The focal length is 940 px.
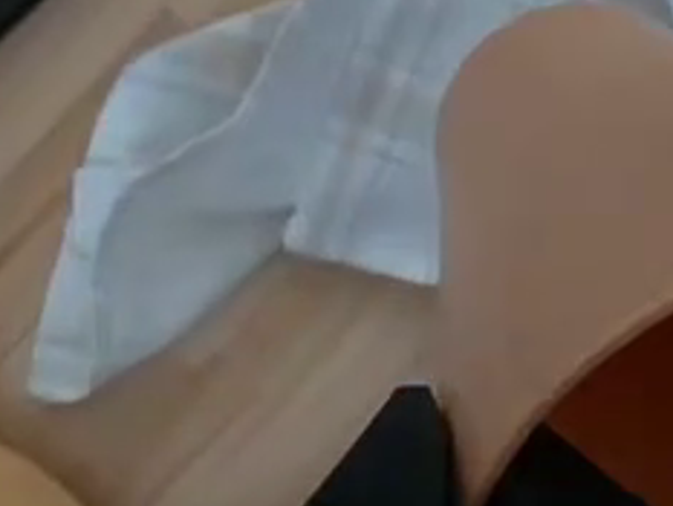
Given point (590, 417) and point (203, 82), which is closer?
point (590, 417)

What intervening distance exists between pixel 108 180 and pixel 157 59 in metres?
0.054

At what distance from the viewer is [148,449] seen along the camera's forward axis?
0.394 meters

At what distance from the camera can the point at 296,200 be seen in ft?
1.220

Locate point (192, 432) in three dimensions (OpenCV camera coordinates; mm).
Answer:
(-61, 76, 396)

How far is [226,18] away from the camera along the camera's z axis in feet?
1.236

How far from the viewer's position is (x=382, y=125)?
36.9cm

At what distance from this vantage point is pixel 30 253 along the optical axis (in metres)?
0.396

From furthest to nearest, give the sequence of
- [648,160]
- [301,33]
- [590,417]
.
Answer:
[301,33], [590,417], [648,160]

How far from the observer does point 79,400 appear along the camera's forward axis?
0.392 m

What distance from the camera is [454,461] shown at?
0.289 ft

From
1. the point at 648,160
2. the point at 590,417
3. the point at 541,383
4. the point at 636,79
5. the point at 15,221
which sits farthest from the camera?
the point at 15,221

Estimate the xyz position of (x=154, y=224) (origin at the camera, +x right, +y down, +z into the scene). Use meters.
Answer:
(-0.070, -0.011, 0.367)

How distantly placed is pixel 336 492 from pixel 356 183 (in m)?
0.300

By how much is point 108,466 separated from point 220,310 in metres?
0.080

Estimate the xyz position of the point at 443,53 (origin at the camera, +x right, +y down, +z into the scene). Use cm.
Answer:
(4.2, -7.8, 36.8)

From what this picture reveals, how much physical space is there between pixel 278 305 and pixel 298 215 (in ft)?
0.162

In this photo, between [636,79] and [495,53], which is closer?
[636,79]

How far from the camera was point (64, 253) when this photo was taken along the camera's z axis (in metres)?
0.389

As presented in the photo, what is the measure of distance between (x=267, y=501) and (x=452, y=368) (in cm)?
31.3

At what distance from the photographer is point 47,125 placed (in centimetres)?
40.0

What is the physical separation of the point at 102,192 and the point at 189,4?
0.307 ft

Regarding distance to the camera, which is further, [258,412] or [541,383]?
[258,412]
